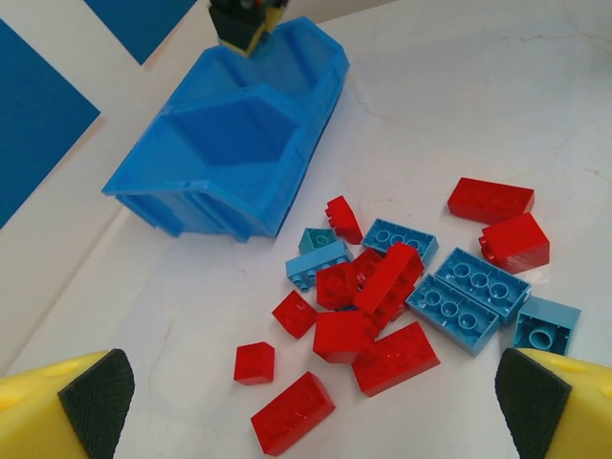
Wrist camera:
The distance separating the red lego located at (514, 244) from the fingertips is 24.9 centimeters.
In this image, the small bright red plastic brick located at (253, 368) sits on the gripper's left.
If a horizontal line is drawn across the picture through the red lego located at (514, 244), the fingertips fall below it.
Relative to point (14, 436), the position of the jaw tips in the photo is higher.
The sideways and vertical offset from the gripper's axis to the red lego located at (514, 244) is 15.6 centimeters right and 6.2 centimeters down.
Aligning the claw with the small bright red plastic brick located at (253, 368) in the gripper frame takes 5.0 centimeters left and 18.8 centimeters down.
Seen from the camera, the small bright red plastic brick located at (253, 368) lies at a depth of 33.8 centimeters.
